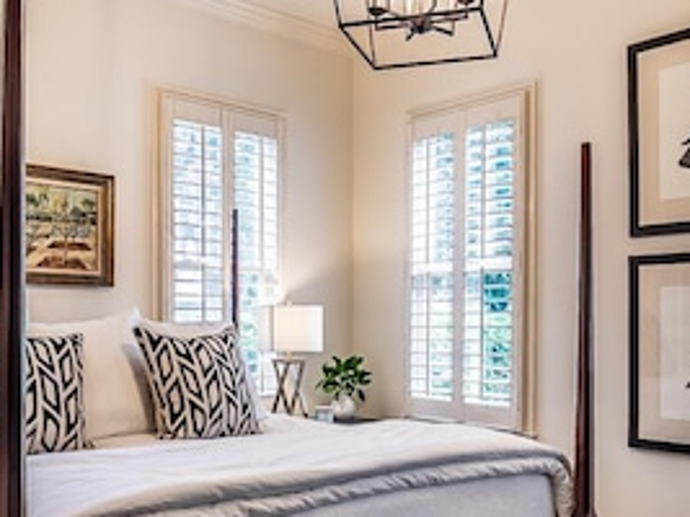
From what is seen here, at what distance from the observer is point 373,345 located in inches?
198

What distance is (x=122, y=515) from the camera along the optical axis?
5.23ft

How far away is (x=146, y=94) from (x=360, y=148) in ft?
4.93

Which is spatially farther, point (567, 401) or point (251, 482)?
point (567, 401)

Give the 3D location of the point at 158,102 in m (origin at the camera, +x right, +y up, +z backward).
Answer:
(-0.99, 0.81, -4.31)

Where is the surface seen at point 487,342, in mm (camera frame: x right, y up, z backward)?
(747, -458, -4389)

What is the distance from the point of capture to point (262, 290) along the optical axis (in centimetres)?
458

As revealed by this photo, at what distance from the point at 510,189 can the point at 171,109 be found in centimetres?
183

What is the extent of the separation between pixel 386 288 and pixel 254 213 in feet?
3.08

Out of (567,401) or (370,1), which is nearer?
(370,1)

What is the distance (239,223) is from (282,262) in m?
0.39

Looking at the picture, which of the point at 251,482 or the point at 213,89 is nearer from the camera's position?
the point at 251,482

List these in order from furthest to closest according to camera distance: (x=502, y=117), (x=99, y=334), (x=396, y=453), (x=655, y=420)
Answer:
(x=502, y=117) > (x=655, y=420) > (x=99, y=334) > (x=396, y=453)

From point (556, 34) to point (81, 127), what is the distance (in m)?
2.42

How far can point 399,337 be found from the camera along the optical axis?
4876mm

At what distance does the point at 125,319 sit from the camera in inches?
129

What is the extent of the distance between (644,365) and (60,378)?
2.58 metres

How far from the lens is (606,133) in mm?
4055

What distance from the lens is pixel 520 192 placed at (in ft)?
14.1

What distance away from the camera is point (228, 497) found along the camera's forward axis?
1.80m

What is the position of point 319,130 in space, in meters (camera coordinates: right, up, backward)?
(-0.17, 0.78, -5.10)

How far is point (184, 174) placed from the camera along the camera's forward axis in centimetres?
439

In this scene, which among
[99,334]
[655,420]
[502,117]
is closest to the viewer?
[99,334]
